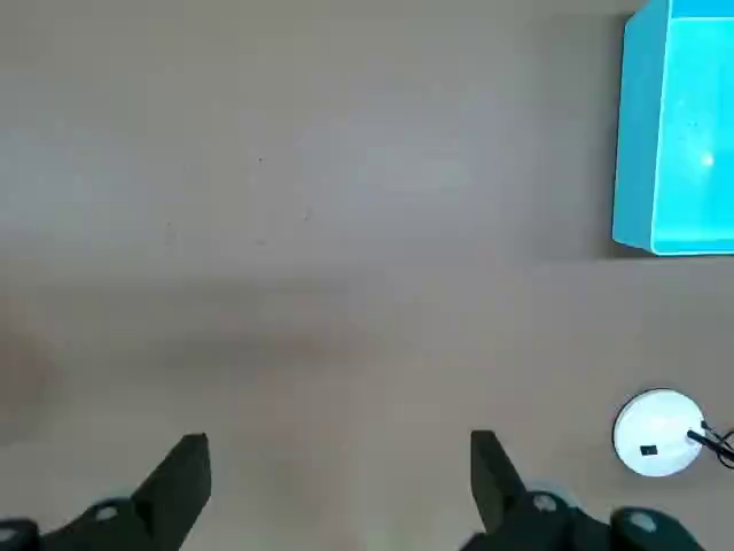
The range from the camera to the spot at (477, 180) is 0.604 m.
The vector from the spot at (477, 180) to the spot at (295, 147) has a length of 0.250 m.
The depth of the spot at (114, 401) is 0.632 m.
Relative to the camera, the spot at (413, 69) sits at a depth of 0.582 m.
Measured in 3D, the distance from the spot at (141, 288) to the spot at (141, 250) is 0.052 m.
The estimated distance from the spot at (114, 401) to the spot at (413, 69) is 0.621 m.
